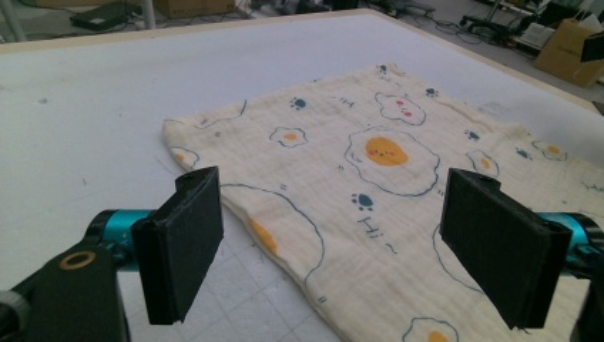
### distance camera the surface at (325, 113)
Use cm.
28.5 cm

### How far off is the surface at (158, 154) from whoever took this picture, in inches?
8.3 in

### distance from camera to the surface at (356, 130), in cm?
27.2 cm

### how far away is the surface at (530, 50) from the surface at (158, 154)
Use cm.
348.4 cm

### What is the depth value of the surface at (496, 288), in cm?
7.5 cm

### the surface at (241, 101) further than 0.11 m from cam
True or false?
True

